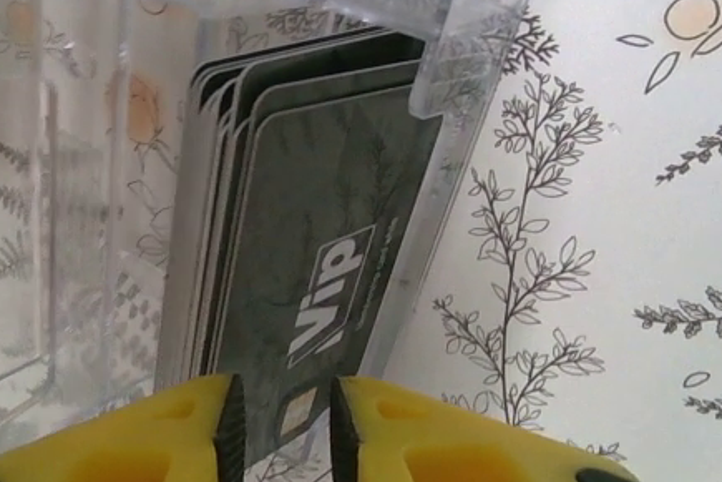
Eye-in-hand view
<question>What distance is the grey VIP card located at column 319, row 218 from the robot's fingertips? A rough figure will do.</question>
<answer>About 3cm.</answer>
